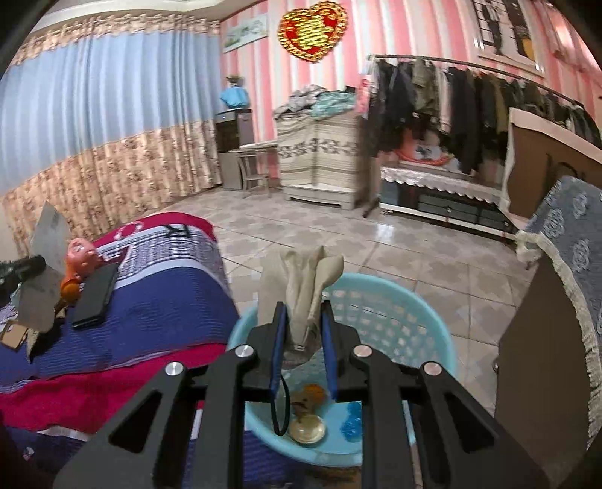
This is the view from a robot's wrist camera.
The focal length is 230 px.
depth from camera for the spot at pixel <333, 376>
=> I'd say 66 mm.
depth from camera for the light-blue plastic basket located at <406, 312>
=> I'd say 283 mm.
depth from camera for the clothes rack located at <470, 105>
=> I'd say 1008 mm.
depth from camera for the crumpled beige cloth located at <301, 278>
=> I'd say 128 mm.
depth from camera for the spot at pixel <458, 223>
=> I'd say 1513 mm.
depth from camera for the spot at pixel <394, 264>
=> I'd say 1220 mm.
